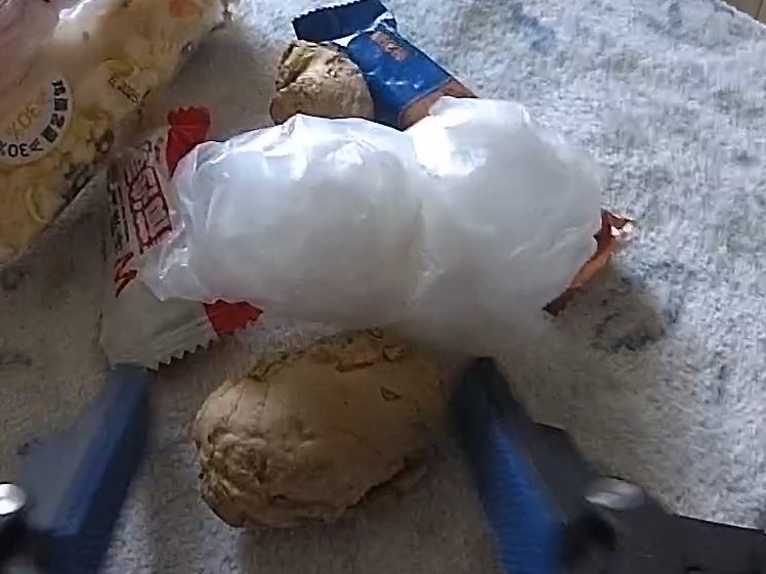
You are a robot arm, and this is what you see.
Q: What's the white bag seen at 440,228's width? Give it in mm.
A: about 35 millimeters
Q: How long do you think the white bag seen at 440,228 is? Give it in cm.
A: about 7.7 centimeters
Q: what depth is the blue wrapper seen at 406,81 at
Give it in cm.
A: about 16.0 centimeters
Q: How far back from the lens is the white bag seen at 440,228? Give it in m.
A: about 0.100 meters
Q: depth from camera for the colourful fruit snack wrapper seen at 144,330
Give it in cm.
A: about 13.2 centimeters
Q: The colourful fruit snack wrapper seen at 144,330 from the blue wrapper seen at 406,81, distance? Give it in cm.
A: about 9.0 centimeters
